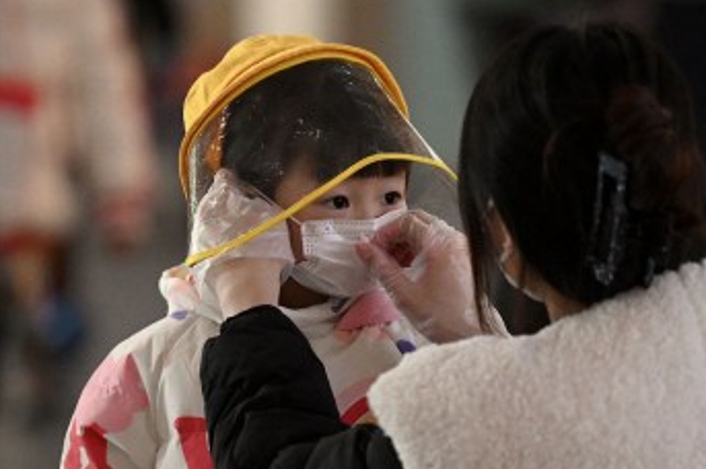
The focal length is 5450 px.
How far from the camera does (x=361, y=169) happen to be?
4710 mm

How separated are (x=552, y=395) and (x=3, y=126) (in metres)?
5.59

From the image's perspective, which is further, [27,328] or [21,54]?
[27,328]

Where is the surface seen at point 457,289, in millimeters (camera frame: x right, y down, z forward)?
(90, 47, 4668)

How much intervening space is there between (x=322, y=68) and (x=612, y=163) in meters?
0.74

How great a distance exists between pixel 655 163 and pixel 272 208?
0.68m

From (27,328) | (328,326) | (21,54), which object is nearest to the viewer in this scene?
(328,326)

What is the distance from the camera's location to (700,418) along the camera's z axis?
4.04 metres

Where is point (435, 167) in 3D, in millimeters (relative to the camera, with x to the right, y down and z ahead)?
(72, -58, 4755)

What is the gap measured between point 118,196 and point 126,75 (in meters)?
0.31

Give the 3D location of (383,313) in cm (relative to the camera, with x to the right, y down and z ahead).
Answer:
(3, 7, 473)

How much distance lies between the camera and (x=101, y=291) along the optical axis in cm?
1756

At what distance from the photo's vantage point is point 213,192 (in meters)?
4.69

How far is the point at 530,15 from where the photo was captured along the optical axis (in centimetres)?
1317

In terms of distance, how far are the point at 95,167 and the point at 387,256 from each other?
5278 millimetres

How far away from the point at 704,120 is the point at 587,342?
11.3m

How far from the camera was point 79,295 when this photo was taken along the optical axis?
14733mm

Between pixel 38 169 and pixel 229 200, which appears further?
pixel 38 169

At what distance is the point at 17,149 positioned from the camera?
9627mm

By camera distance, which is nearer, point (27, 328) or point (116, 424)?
point (116, 424)

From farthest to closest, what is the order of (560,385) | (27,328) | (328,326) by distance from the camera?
(27,328) > (328,326) > (560,385)

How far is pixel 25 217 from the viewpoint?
384 inches

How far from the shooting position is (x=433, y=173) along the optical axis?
476cm
